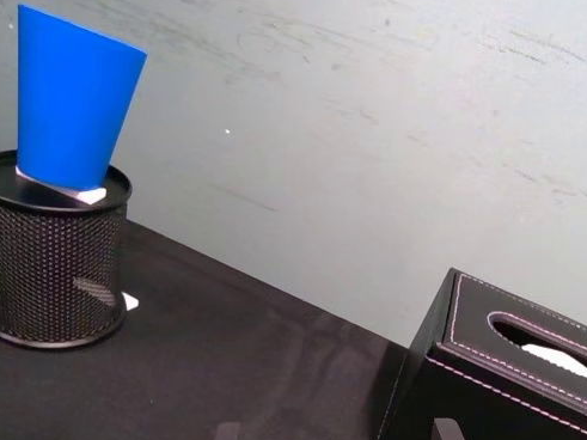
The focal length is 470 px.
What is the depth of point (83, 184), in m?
0.26
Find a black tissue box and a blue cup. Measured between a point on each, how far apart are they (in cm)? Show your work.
Black tissue box: pixel (554, 413), depth ≈ 24.7 cm
Blue cup: pixel (73, 97), depth ≈ 23.3 cm
Difference across the image ≈ 29.5 cm
Depth difference = 24.7 - 23.3 = 1.4 cm
Distance = sqrt(difference across the image^2 + depth difference^2) = sqrt(29.5^2 + 1.4^2) = 29.5 cm
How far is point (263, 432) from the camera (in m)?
0.29
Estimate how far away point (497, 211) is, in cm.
63.7
